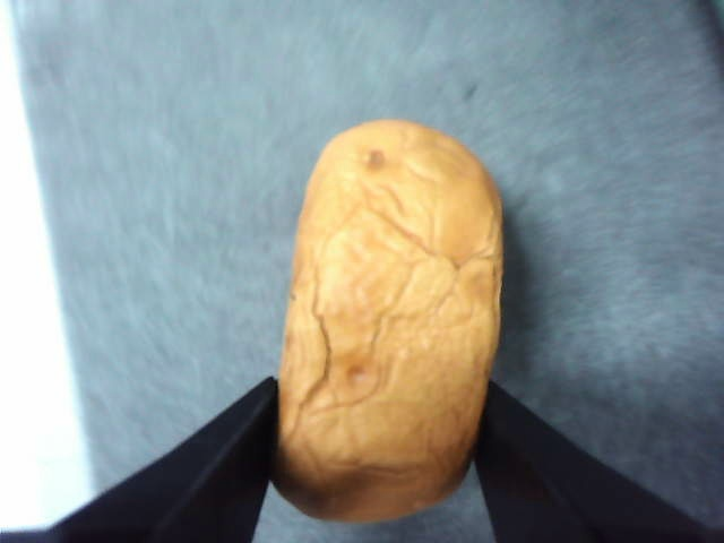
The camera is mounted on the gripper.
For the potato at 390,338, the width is 4.2 centimetres.
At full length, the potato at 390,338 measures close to 8.0 centimetres.
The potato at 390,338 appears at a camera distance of 9.5 centimetres.
